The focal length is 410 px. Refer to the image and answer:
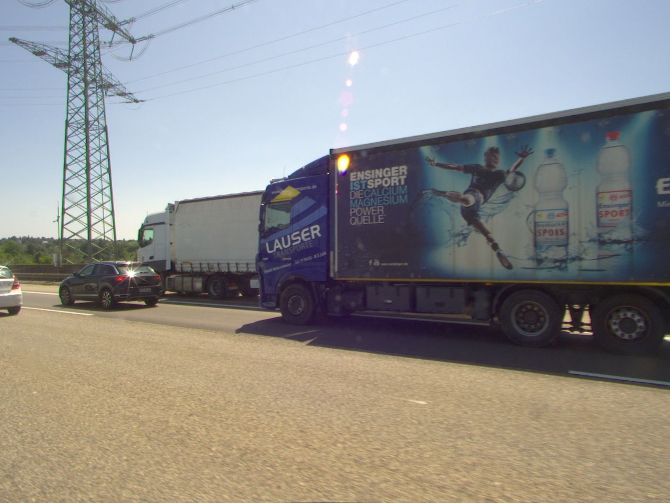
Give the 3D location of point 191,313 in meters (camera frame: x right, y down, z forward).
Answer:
(-4.21, 1.75, 11.91)

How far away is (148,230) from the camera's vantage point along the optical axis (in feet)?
60.2

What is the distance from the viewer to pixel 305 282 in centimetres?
1051

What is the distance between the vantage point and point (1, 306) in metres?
11.3

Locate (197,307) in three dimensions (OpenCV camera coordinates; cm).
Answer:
(-455, 179, 1350)

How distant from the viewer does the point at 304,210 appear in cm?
981

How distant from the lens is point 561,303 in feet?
24.4

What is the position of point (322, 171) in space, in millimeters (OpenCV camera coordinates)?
(-306, -1787, 9623)

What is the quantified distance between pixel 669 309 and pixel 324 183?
22.3 feet

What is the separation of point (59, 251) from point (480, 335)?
3322 centimetres

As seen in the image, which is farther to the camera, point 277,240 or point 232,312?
point 232,312

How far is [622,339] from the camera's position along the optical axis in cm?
813

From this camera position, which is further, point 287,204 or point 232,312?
point 232,312

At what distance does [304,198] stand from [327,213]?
743mm

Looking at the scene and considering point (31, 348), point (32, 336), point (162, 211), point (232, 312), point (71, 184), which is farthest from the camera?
point (71, 184)

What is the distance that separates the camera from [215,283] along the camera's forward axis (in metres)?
16.5

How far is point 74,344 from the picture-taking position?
750 centimetres

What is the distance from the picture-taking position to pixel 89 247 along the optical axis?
254 feet

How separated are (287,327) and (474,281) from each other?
4.27 m

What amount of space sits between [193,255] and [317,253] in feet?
30.0

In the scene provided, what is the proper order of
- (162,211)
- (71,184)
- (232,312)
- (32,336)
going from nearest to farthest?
1. (32,336)
2. (232,312)
3. (162,211)
4. (71,184)

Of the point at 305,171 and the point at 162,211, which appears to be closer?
the point at 305,171

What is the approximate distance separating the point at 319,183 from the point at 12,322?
330 inches
